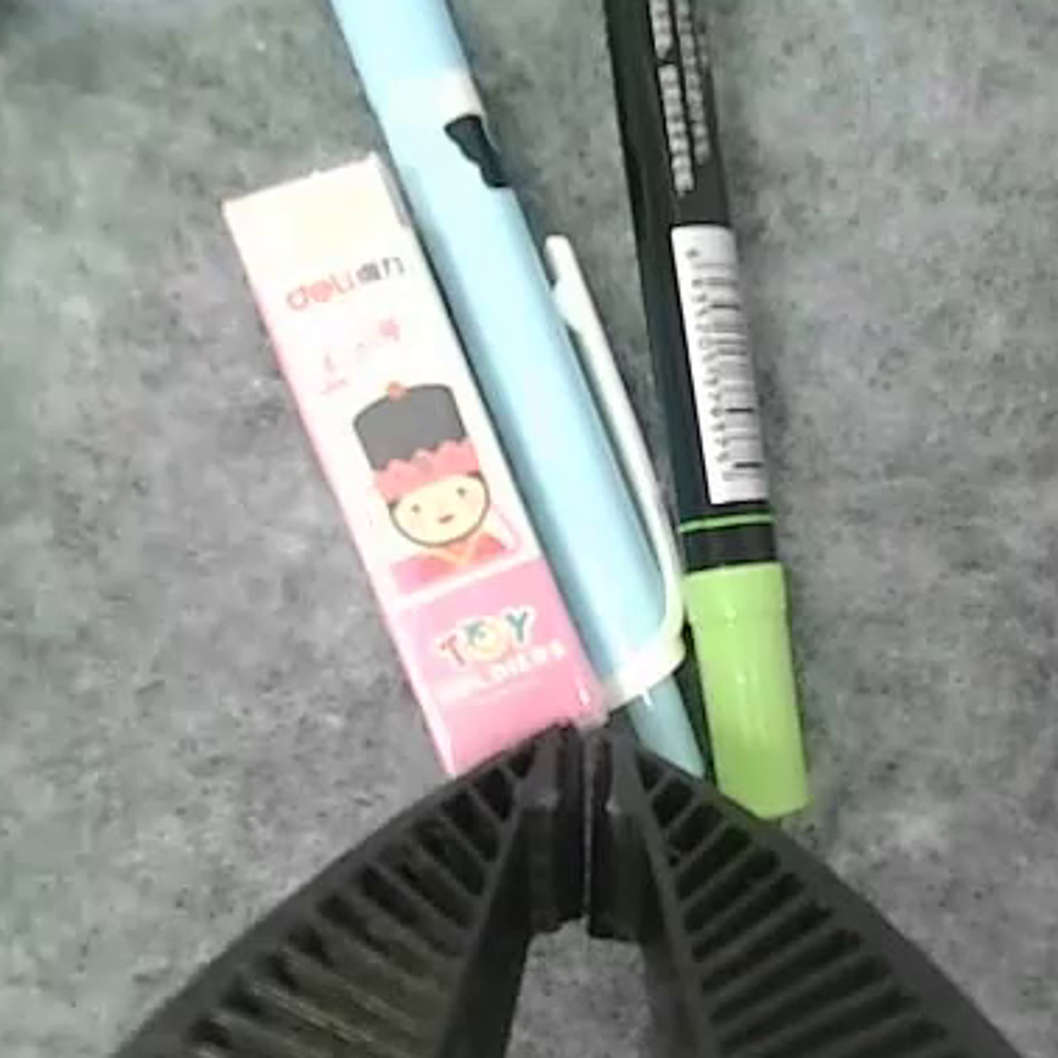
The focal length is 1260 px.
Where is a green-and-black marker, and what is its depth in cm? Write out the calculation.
Pixel: (692, 376)
Edge pixels: (652, 364), (752, 350)
Apparent size = sqrt((752 - 652)^2 + (364 - 350)^2) = 101 px
Physical size: about 1.0 cm
Distance = focal length * physical size / apparent size = 1260 * 1.0 / 101 = 12.5 cm
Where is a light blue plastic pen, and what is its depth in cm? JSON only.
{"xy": [494, 323], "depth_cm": 12.7}
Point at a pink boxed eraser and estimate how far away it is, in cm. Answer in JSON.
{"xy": [412, 496], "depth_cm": 12.0}
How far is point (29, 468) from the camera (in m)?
0.130
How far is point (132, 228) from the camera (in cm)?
13.3
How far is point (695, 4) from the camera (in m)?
0.131
